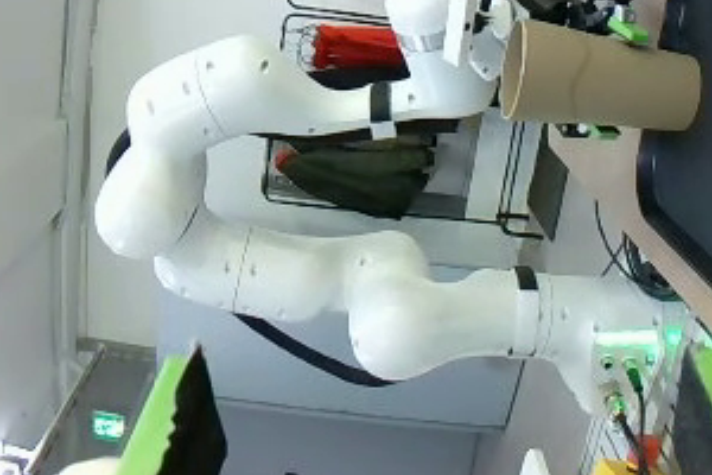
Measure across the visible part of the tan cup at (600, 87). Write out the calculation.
Physical size ≈ 7.0 cm
Opposite edges: (598, 121), (604, 36)
Size in pixels = sqrt((604 - 598)^2 + (121 - 36)^2) = 85 px
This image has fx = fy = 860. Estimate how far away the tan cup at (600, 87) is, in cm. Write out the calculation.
Depth = focal length * physical size / size in pixels = 860 * 7.0 / 85 = 70.8 cm
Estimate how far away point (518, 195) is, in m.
4.58
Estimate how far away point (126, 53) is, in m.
4.45
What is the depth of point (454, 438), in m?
4.98
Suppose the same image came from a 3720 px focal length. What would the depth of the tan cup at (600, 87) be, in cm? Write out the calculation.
Depth = focal length * physical size / size in pixels = 3720 * 7.0 / 85 = 306.4 cm
